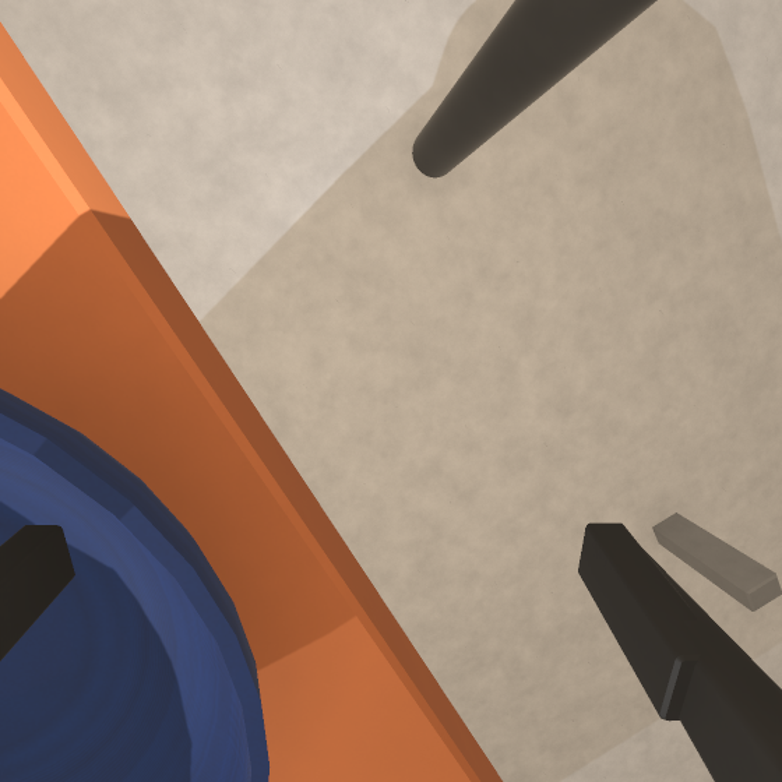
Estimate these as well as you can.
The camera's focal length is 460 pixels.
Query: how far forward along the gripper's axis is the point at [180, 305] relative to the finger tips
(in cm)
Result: 4.9
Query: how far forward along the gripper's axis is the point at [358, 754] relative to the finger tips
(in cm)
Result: 1.9
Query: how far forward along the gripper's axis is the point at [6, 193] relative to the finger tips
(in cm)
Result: 2.7
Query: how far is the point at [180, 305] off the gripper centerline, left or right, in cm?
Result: 4.2 left
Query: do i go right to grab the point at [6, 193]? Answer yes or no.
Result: no
